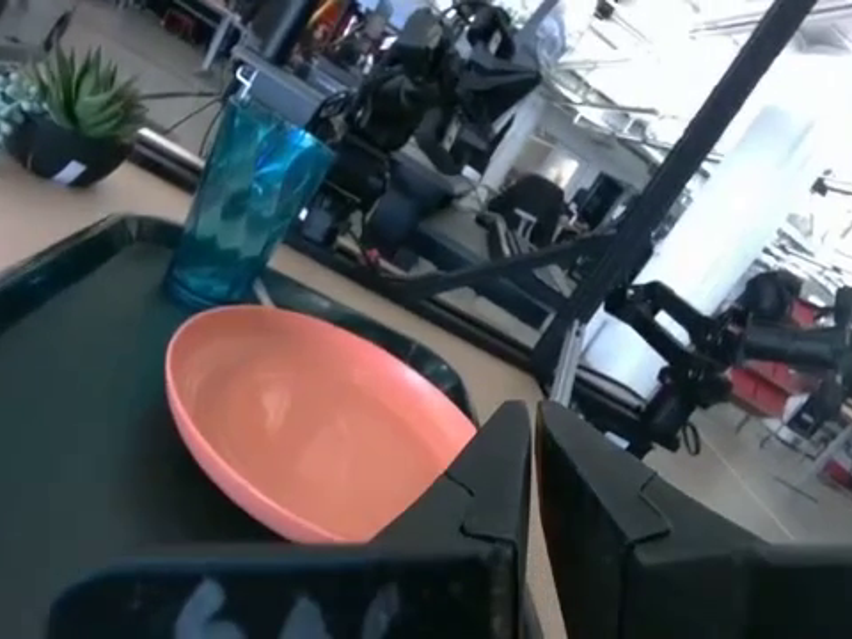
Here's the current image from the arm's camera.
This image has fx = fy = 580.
Work out whether the tray or the cup is the more distant one. Reply in plain English.
The cup is further.

If I drew a straight line from the cup seen at (x=268, y=160) to the tray seen at (x=59, y=485), how long would it be? (in inches) Reply in plain English.
roughly 11.3in

Actual length of the cup, please. (in inches) Reply in plain English.
around 7.1in

